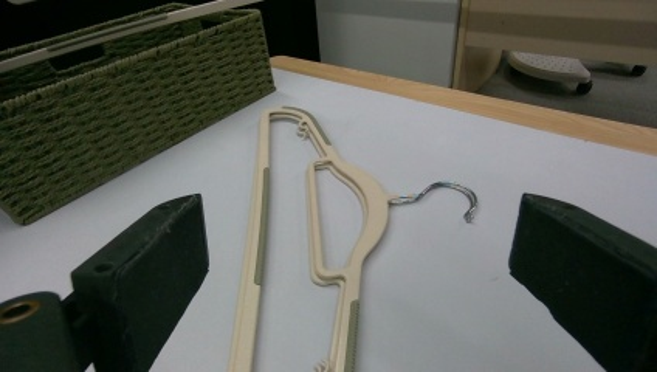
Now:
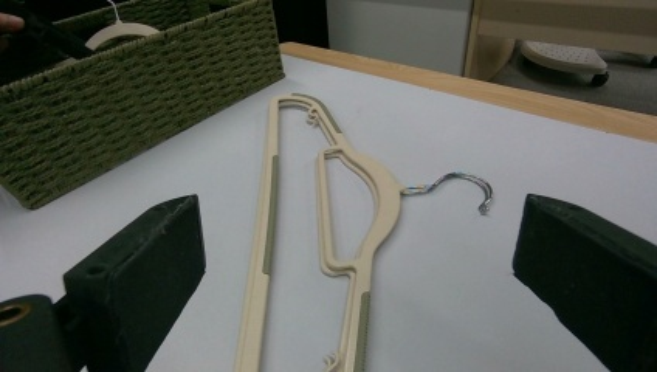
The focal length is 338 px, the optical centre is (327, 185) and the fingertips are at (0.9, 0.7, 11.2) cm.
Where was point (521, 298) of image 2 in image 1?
[510, 300]
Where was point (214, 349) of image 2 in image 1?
[207, 361]
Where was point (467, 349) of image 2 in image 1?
[456, 352]
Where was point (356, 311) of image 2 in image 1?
[345, 319]
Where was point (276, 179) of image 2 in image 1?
[267, 190]
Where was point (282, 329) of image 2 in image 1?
[274, 339]
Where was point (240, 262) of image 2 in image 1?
[232, 274]
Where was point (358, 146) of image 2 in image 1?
[347, 157]
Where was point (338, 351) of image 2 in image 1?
[328, 358]
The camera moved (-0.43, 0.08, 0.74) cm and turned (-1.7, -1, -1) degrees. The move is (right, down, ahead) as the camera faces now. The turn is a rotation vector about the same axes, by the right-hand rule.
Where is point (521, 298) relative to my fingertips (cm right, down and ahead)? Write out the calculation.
Same point in image 1: (510, 300)
Lens distortion: small
With the camera's turn undone = (510, 300) rotated by (1.7, 1, 1) degrees = (514, 293)
Shift in x = 514 − 521 = -7 px, too small to triangulate
Depth by eye ≈ 22.3 cm
Right of the camera = (x − centre x) × depth ÷ focal length = (521 − 327) × 22.3 ÷ 338 = 12.8 cm
Down from the camera = (y − centre y) × depth ÷ focal length = (298 − 185) × 22.3 ÷ 338 = 7.5 cm
Offset = (right, down, depth) − fingertips = (12.8, 7.5, 22.3) − (0.9, 0.7, 11.2) = (11.9, 6.8, 11.1) cm
Is that point where the fingertips would close? no
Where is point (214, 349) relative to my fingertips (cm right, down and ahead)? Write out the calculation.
Same point in image 1: (207, 361)
Lens distortion: small
With the camera's turn undone = (207, 361) rotated by (1.7, 1, 1) degrees = (212, 345)
Shift in y = 345 − 349 = -4 px, too small to triangulate
Depth by eye ≈ 22.2 cm
Right of the camera ≈ -7.5 cm
Down from the camera ≈ 10.9 cm
Offset = (right, down, depth) − fingertips = (-7.5, 10.9, 22.2) − (0.9, 0.7, 11.2) = (-8.4, 10.2, 11.0) cm
Is that point where the fingertips would close? no
